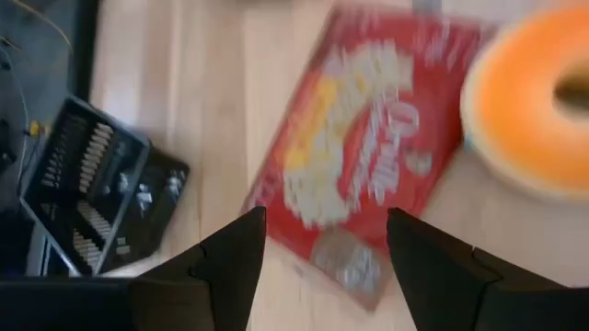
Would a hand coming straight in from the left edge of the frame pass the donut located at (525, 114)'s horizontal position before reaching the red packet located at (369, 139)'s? No.
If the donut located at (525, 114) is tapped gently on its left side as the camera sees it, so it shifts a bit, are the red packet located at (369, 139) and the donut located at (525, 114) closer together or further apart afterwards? Further apart.
